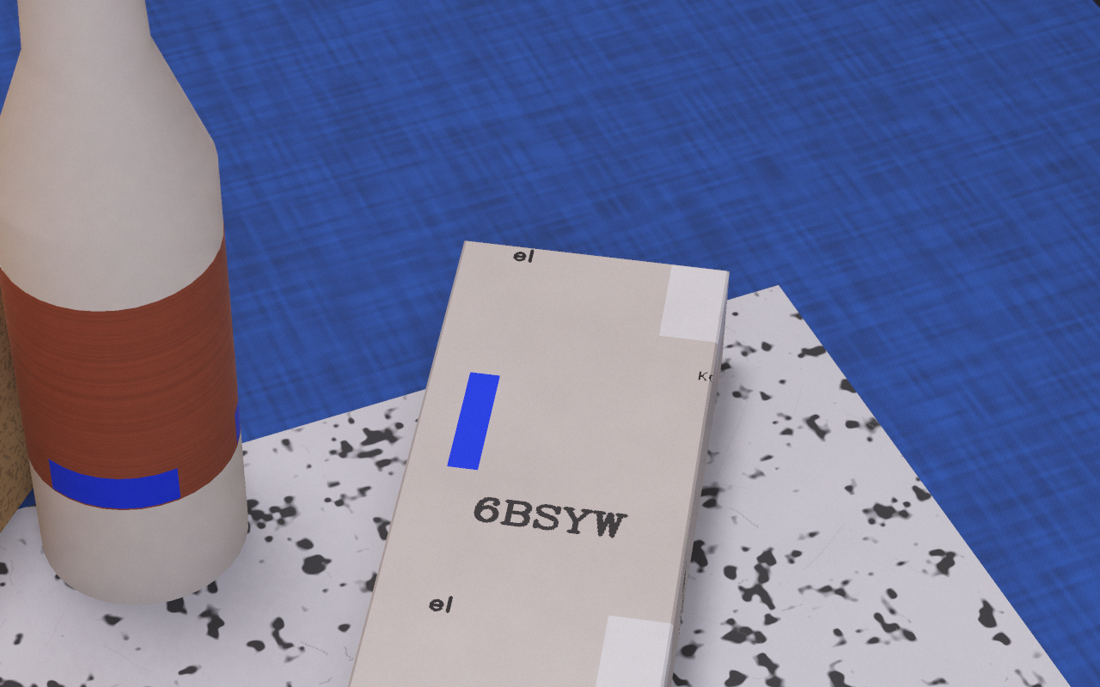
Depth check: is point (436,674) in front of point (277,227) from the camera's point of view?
Yes.
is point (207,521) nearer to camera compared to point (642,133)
Yes.
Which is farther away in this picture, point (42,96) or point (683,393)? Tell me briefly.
Point (683,393) is the more distant one.
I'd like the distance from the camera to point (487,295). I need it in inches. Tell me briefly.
Approximately 33.2 in.
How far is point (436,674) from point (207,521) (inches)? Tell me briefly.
3.7 in
